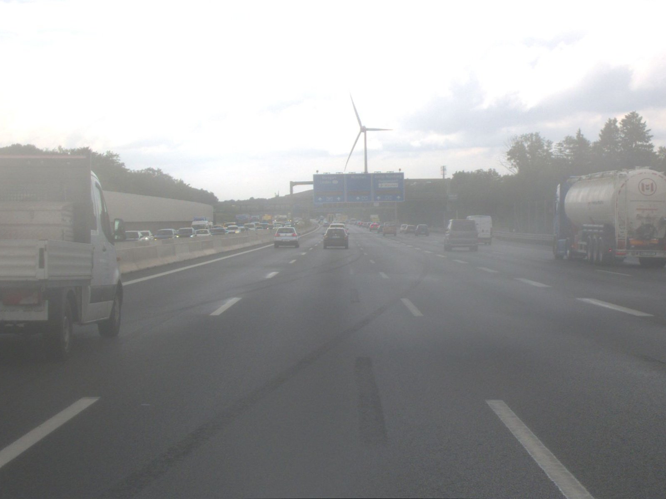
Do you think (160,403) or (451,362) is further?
(451,362)

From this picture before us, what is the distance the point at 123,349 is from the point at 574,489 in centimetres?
1021

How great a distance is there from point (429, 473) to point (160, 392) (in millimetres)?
4998

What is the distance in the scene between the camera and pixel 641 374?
14.8m

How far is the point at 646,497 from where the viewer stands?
26.7 ft

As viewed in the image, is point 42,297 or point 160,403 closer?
point 160,403

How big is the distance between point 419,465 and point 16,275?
4.98 meters

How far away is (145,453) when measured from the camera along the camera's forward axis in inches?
386

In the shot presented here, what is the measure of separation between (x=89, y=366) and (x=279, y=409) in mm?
4291

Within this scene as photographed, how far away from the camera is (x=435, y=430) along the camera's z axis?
10.7 metres

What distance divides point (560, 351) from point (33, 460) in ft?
30.7

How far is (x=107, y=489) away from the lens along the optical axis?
8398mm

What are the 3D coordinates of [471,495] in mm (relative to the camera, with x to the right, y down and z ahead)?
(798, 1407, 8187)

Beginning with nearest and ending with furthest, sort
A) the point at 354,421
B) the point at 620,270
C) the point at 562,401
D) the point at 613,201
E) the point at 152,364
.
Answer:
1. the point at 354,421
2. the point at 562,401
3. the point at 152,364
4. the point at 620,270
5. the point at 613,201

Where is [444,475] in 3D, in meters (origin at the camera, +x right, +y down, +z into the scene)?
(0.68, 1.38, 8.76)

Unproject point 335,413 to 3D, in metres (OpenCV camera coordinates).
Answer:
(0.02, 1.32, 11.54)

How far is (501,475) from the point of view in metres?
8.74

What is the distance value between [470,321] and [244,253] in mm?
54137

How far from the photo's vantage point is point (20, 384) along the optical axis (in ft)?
44.8

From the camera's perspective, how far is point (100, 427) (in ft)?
36.0

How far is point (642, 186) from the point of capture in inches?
2059

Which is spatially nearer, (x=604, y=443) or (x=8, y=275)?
(x=604, y=443)

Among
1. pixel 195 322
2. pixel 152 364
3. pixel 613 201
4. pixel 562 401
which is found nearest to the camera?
pixel 562 401
